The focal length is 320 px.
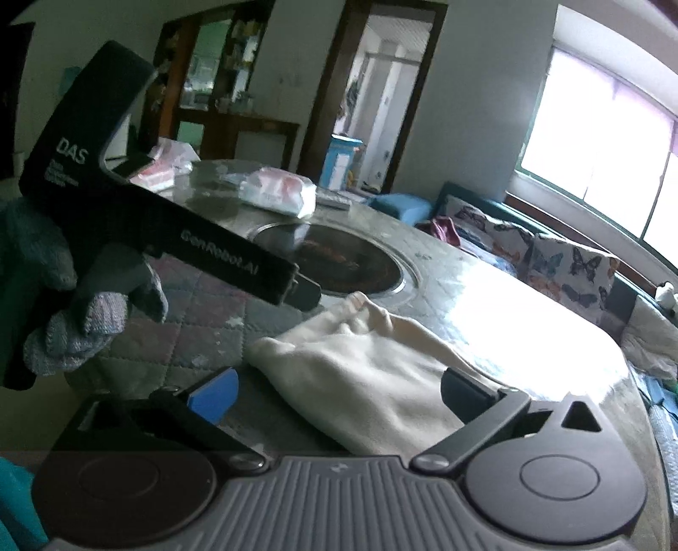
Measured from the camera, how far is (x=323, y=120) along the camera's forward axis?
7.793ft

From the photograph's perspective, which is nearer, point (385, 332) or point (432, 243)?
point (385, 332)

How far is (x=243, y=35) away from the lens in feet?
8.061

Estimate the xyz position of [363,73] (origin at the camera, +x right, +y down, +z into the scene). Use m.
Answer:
(0.347, -3.165, 3.642)

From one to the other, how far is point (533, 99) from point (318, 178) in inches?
76.97

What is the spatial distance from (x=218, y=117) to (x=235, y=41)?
1397mm

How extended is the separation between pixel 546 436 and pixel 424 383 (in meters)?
0.190

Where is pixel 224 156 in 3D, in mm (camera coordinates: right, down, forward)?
(-1140, -1388, 2755)

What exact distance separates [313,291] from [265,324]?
11.3 cm

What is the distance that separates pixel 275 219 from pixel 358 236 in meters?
0.153

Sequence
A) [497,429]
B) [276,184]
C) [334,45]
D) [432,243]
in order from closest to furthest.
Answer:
[497,429] → [276,184] → [432,243] → [334,45]

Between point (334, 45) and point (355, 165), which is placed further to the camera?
point (355, 165)

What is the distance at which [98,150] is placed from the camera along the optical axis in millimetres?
95

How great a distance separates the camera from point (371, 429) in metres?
0.193

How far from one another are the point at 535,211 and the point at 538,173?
1.924 feet

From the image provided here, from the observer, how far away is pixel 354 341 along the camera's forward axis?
271 mm

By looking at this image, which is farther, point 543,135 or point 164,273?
point 543,135

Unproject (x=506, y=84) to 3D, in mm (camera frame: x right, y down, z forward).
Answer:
(1125, -1426, 1533)

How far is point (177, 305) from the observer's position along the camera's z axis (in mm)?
273

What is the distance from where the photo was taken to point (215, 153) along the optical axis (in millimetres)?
2837

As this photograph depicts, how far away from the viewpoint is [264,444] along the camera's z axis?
182 millimetres

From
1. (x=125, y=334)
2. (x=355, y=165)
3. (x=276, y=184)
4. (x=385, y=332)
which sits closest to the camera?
(x=125, y=334)

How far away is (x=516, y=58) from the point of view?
4.639 ft
